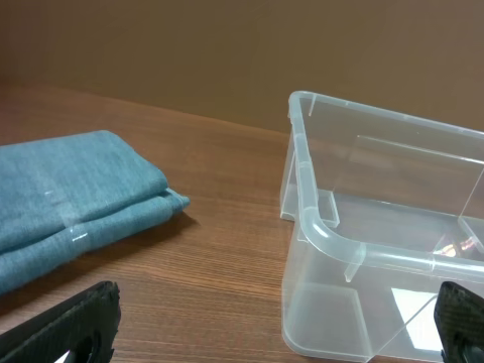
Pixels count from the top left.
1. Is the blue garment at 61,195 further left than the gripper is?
Yes.
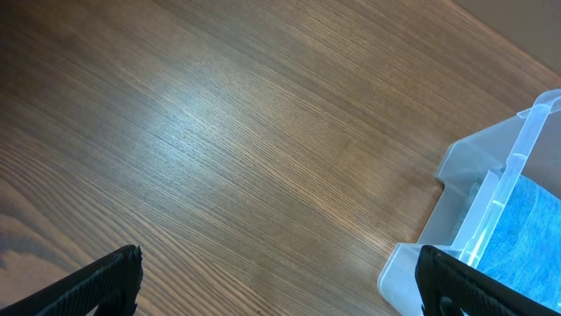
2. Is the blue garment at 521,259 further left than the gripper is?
No.
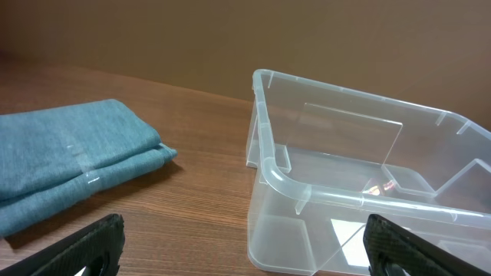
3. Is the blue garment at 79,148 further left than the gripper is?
Yes.
